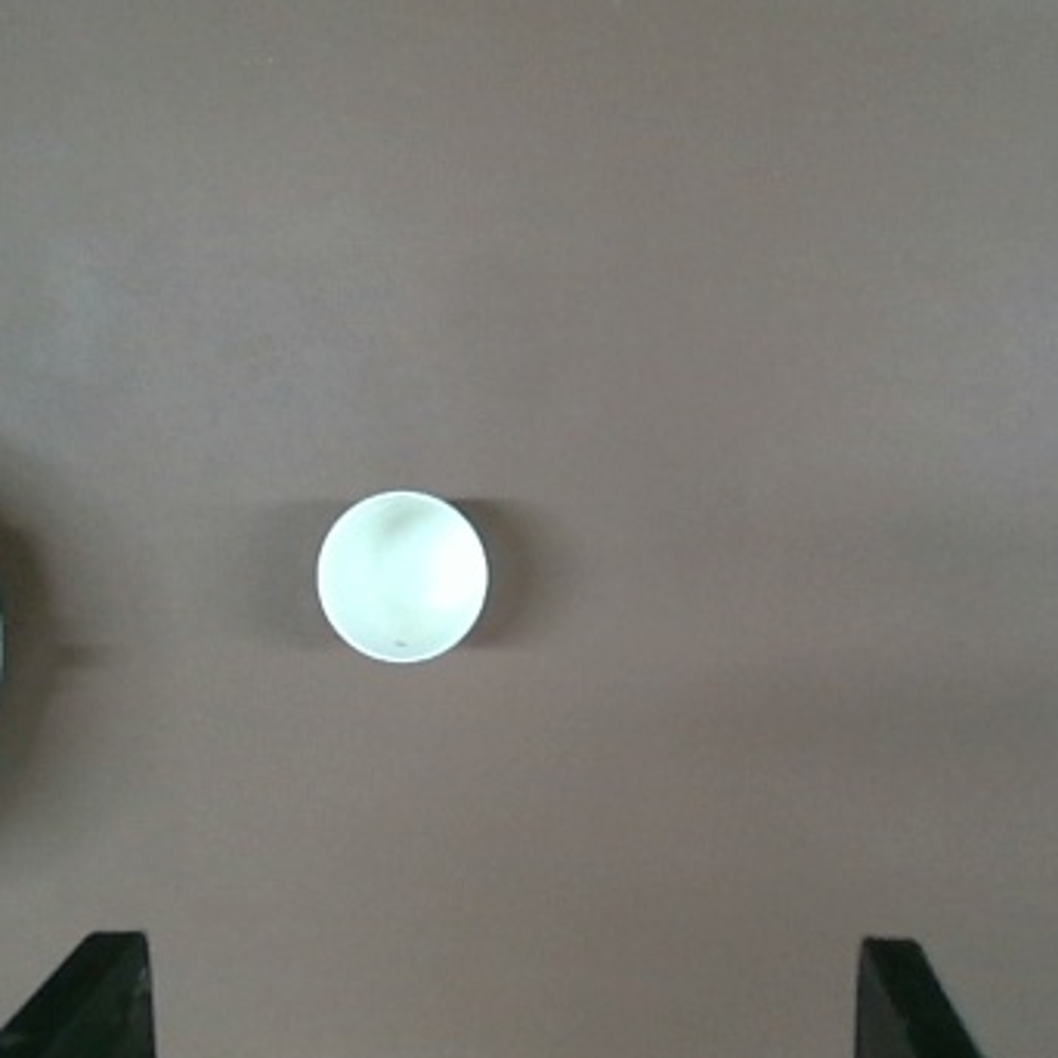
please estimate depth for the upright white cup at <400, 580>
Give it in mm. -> approximately 546 mm
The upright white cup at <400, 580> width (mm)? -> approximately 77 mm
